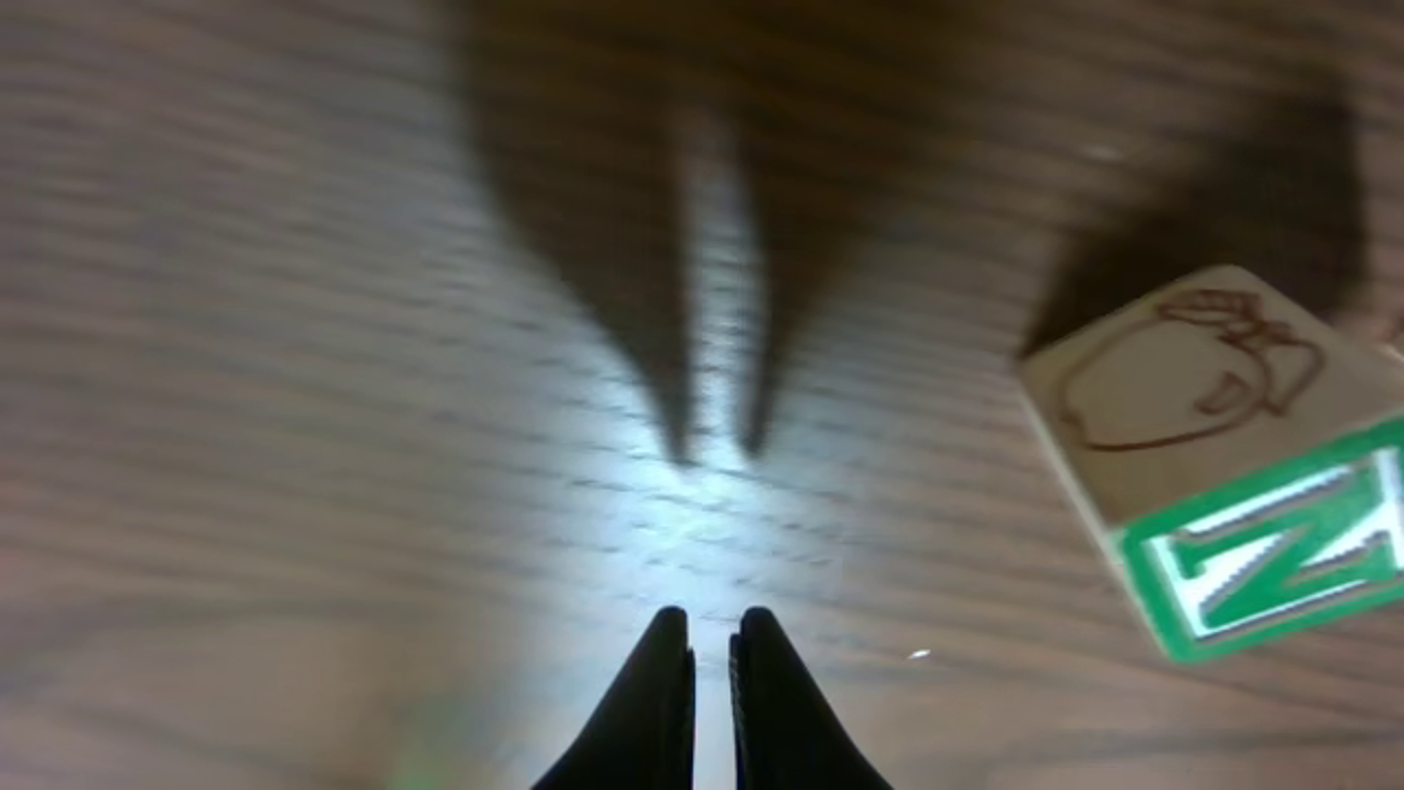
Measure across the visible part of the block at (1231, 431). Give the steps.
Physical size ≈ 4.1 cm
Edge pixels: (1161, 291), (1327, 622)
Size in the image = sqrt((1327 - 1161)^2 + (622 - 291)^2) = 370 px
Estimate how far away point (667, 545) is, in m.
0.114
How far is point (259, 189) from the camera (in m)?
0.080
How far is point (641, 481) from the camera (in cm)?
10.6
